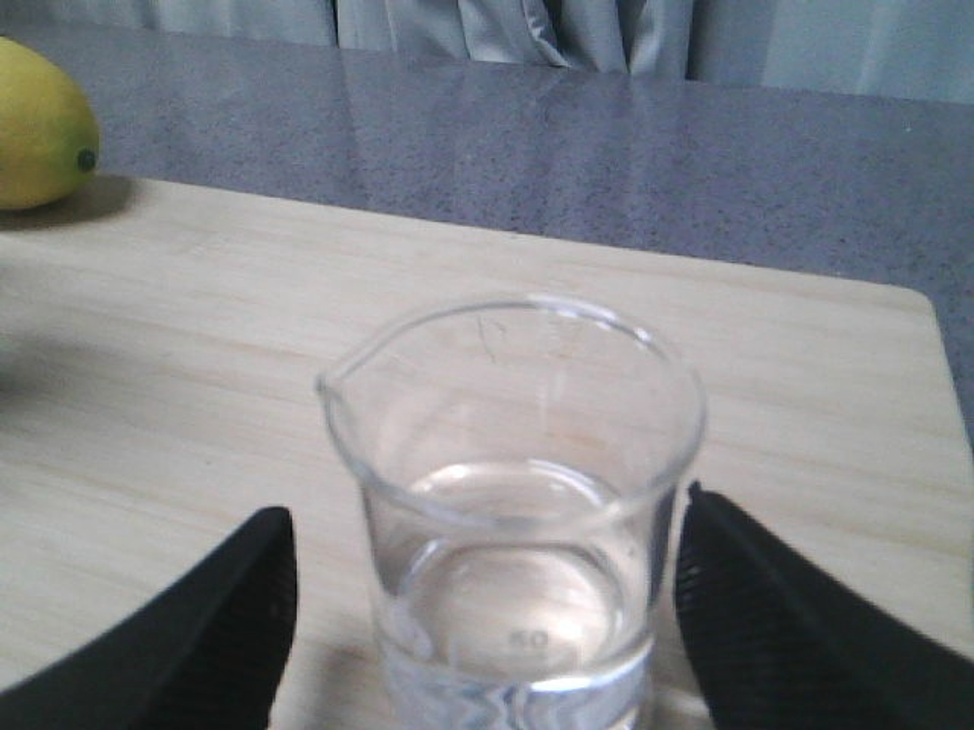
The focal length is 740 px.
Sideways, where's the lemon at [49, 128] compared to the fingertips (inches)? Should be 6.2 inches to the left.
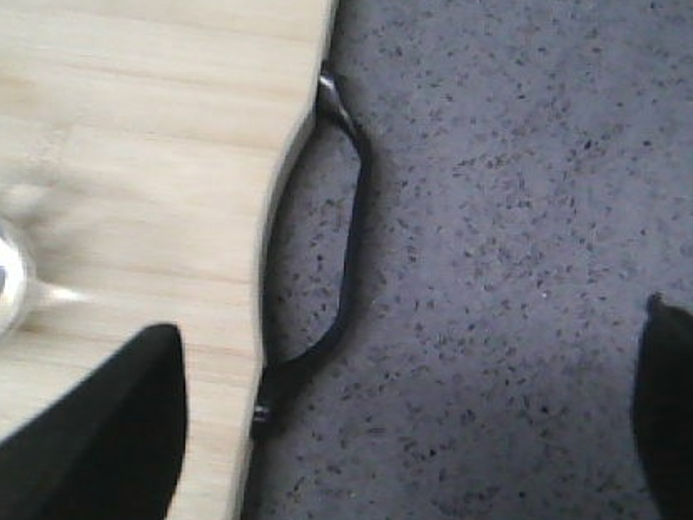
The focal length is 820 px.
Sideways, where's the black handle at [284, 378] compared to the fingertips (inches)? Should be 1.4 inches to the left.
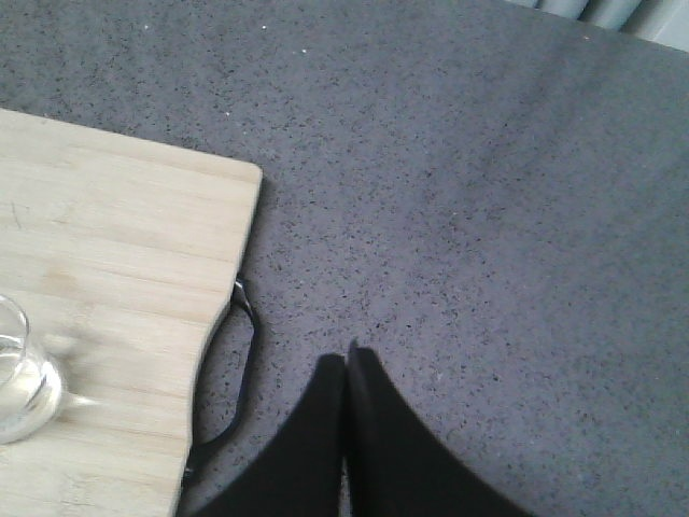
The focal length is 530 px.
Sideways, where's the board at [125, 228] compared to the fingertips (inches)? Should be 5.0 inches to the left.
